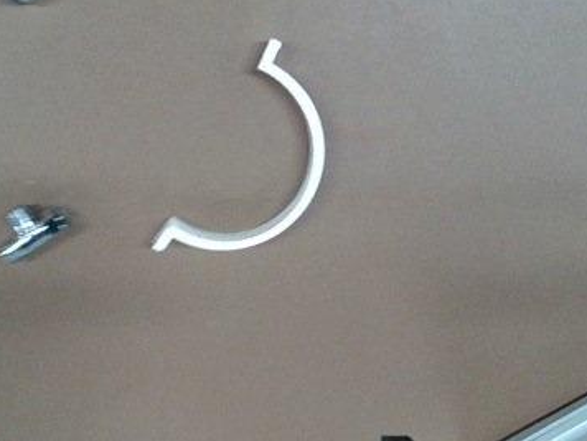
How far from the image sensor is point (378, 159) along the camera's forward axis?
0.549 m

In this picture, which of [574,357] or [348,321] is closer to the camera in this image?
[348,321]

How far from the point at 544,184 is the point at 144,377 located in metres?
0.391

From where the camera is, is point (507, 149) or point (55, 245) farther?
point (507, 149)

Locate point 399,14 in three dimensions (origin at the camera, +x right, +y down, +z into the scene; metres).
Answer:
(0.085, -0.167, 0.525)

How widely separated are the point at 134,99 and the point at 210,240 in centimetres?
13.1

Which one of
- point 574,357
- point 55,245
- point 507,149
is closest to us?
point 55,245

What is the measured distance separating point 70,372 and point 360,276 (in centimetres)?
27.1

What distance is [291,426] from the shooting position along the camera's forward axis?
1.952 feet

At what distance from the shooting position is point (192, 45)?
507 millimetres

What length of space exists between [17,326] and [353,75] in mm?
359

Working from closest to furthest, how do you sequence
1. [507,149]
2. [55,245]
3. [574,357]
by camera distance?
[55,245] < [507,149] < [574,357]

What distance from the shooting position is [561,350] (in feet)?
2.010

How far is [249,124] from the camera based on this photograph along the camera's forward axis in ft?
1.732

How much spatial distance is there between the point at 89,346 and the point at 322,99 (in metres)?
0.293

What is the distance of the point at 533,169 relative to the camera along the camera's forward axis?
1.869 ft

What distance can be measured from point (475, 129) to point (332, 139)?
4.83 inches

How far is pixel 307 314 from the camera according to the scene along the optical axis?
0.572 m

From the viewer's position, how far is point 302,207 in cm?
53.0

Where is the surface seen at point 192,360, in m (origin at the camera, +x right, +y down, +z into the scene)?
(-0.091, 0.125, 0.567)

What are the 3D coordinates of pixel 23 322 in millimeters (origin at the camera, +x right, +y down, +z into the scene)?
(-235, 89, 539)

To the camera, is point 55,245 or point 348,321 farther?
point 348,321

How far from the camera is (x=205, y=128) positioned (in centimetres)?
52.3
